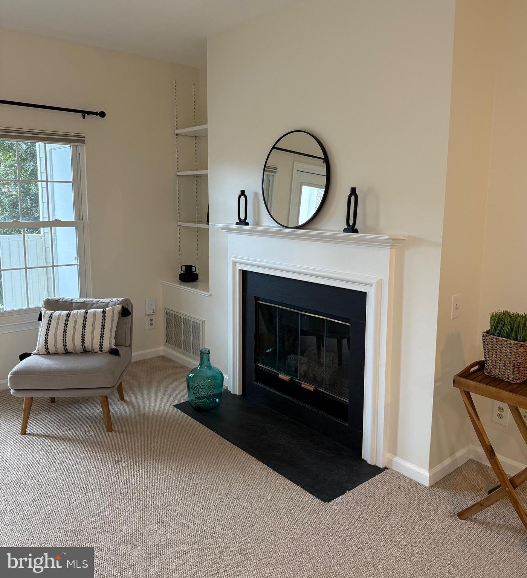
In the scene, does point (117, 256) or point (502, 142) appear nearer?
point (502, 142)

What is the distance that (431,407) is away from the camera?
2.51 metres

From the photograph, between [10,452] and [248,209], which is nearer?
[10,452]

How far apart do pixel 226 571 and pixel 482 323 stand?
1.76 m

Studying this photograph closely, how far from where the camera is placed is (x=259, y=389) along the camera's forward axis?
350cm

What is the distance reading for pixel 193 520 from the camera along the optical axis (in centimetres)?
227

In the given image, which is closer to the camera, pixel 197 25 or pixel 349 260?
pixel 349 260

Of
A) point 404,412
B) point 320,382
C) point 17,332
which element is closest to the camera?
point 404,412

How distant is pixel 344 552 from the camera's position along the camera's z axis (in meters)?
2.08

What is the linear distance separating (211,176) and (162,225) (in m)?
0.89

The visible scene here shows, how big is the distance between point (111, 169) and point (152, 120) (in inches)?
22.1

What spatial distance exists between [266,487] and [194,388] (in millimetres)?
996

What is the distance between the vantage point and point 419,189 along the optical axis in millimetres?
2418

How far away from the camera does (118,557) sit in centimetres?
203

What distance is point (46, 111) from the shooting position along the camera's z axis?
3699 mm

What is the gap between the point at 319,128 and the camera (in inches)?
113

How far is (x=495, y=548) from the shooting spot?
2105 millimetres

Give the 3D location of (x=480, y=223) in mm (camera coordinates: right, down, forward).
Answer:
(1107, -335, 2588)

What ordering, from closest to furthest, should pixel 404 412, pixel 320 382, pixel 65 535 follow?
1. pixel 65 535
2. pixel 404 412
3. pixel 320 382

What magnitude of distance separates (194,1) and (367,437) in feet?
8.74

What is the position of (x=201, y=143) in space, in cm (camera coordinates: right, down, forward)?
(-55, -129, 450)

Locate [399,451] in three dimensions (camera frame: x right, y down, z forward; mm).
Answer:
(718, 857, 2674)

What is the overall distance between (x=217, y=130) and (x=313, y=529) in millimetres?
2651
